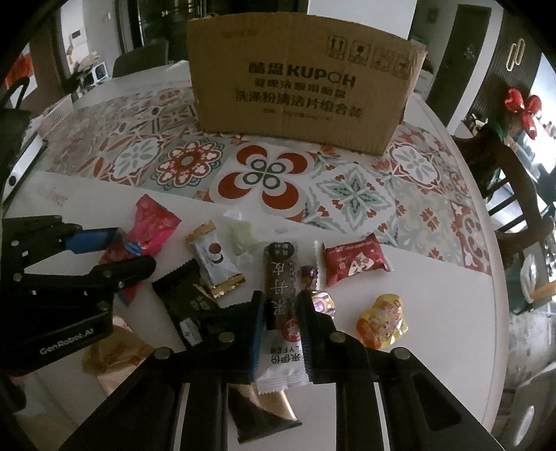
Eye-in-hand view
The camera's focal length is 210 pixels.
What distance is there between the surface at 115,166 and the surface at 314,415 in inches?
13.2 inches
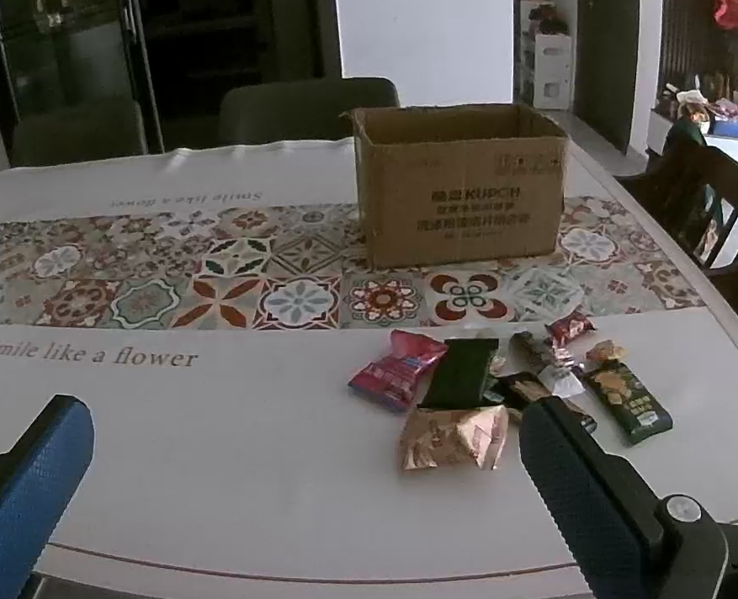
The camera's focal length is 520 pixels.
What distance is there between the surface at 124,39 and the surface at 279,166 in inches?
47.9 inches
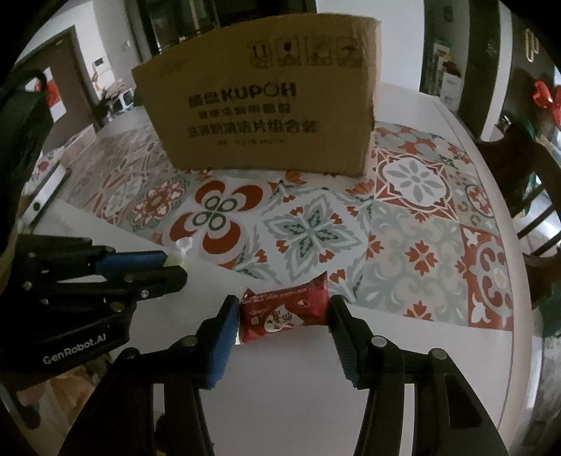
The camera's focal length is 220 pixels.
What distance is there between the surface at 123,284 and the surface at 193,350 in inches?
2.2 inches
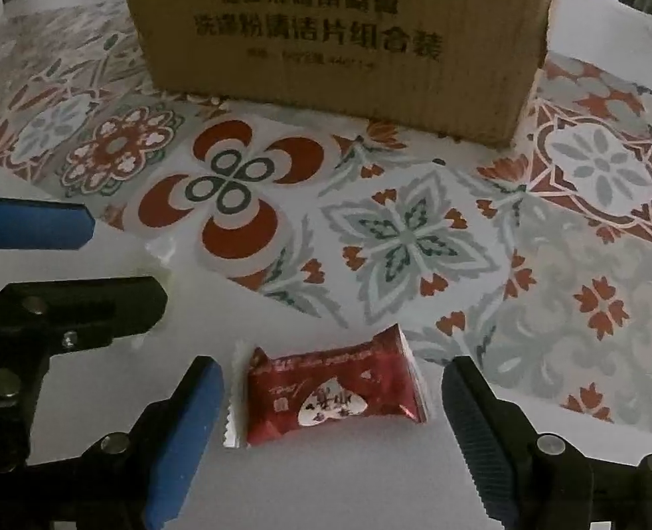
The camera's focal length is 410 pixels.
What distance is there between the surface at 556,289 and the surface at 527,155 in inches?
3.2 inches
